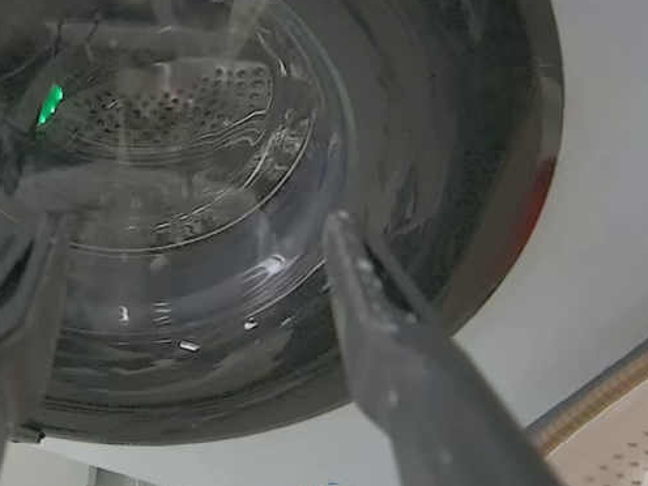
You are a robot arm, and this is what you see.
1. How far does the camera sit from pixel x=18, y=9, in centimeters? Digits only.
33.3
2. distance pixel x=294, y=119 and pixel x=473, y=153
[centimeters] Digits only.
10.8
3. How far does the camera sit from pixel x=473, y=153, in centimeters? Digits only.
38.2
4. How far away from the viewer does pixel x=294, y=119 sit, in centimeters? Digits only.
41.2
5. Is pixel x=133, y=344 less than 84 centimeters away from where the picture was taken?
Yes
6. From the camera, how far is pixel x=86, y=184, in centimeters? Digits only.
43.3
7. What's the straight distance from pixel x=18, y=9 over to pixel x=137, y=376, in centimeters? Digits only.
28.9
